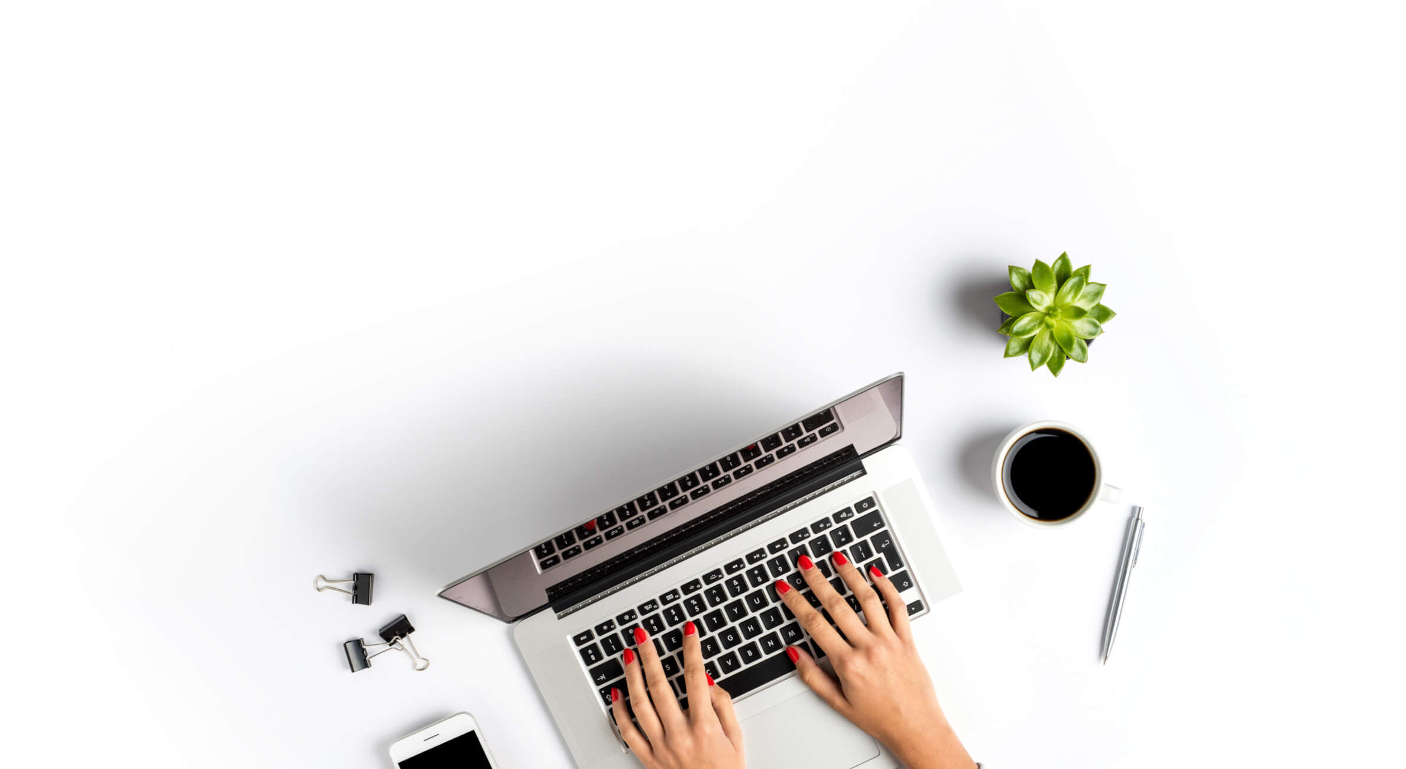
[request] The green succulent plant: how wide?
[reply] 9.5 cm
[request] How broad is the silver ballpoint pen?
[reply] 1.1 cm
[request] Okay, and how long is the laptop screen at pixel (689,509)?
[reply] 36.8 cm
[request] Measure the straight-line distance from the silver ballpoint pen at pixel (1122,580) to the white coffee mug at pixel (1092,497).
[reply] 11.1 cm
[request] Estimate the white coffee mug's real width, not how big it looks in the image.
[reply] 8.7 cm
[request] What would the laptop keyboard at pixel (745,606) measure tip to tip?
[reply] 25.5 cm
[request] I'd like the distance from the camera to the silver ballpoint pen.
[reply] 74.6 cm
